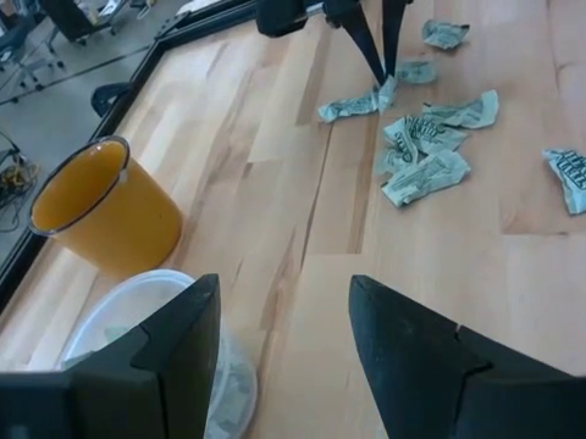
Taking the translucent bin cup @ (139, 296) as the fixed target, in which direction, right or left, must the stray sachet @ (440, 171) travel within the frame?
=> left
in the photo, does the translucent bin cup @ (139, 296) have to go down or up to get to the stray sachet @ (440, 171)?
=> up
